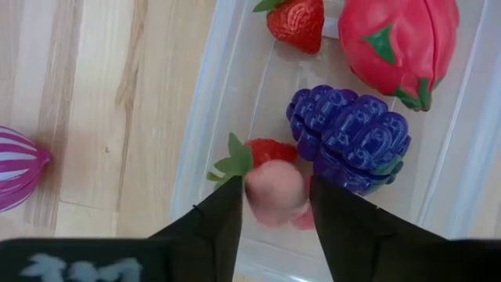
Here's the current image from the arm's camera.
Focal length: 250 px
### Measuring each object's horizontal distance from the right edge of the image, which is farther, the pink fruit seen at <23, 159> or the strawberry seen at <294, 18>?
the pink fruit

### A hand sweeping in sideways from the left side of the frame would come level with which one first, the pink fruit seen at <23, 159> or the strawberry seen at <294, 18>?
the pink fruit

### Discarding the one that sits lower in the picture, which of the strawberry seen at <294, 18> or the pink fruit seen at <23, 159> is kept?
the strawberry

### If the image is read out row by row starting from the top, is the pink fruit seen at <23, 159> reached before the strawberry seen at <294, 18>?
no

